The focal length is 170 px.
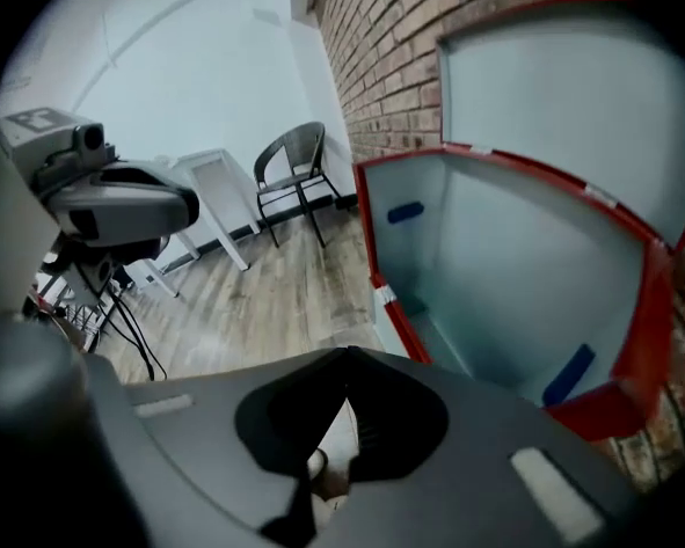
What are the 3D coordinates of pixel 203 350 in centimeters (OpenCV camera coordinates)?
(-68.4, 38.1, 70.6)

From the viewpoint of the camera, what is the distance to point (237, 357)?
0.65 metres

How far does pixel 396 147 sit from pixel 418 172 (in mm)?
338

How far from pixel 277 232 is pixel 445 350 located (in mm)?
1359

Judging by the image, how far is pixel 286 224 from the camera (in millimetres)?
1424

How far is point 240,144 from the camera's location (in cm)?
97.7

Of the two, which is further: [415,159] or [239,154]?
[239,154]

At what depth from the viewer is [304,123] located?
3.098ft

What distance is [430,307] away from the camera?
20.80 inches

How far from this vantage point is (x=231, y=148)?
0.98 meters

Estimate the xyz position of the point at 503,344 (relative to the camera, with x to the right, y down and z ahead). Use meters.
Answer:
(0.300, 0.138, 0.244)

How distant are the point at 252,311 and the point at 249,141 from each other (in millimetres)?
1151

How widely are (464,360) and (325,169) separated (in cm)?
135.3

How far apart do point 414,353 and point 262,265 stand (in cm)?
105.8

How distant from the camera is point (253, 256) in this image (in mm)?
1191

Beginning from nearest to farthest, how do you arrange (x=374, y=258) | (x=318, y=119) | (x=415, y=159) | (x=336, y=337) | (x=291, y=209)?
1. (x=415, y=159)
2. (x=374, y=258)
3. (x=336, y=337)
4. (x=318, y=119)
5. (x=291, y=209)

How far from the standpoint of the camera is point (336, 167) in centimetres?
115.0

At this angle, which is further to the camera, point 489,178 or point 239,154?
point 239,154

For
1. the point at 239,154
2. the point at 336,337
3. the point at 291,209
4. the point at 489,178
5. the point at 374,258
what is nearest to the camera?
the point at 489,178

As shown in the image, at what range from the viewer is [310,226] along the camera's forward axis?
1.29m

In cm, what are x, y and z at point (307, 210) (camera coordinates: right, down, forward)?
(-19.0, -34.3, 90.2)

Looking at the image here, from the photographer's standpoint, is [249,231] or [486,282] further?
[249,231]

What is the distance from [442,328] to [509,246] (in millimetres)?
369
